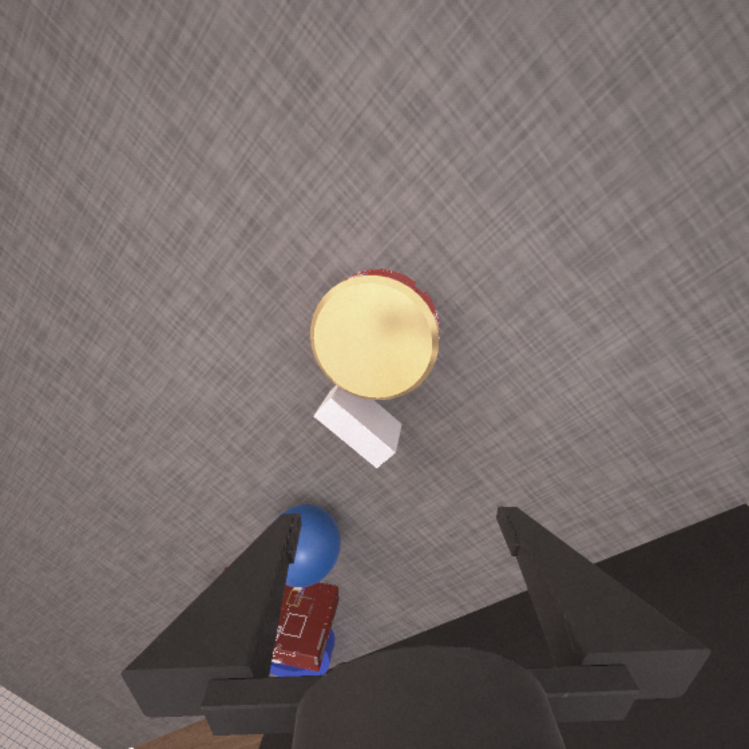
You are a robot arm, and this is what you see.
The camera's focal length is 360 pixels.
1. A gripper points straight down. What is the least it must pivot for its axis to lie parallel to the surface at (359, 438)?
90 deg
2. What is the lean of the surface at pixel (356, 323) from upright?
90 deg
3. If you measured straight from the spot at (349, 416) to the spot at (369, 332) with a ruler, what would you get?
62 mm
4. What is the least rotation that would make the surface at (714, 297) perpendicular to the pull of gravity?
0 deg
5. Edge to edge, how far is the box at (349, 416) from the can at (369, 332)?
6 mm
